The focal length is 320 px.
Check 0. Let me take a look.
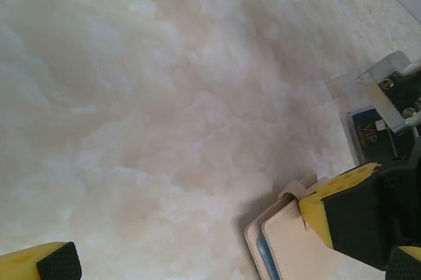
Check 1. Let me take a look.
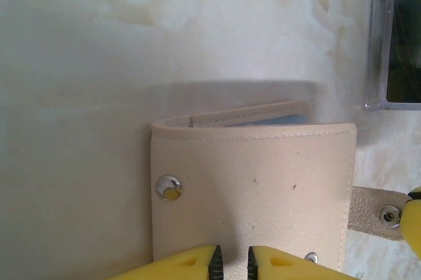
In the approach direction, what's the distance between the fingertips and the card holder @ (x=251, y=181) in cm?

0.9 cm

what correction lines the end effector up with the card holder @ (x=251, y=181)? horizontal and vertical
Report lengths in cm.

right 0.5 cm, then up 2.1 cm

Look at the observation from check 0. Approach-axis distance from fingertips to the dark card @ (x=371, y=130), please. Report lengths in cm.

24.9 cm

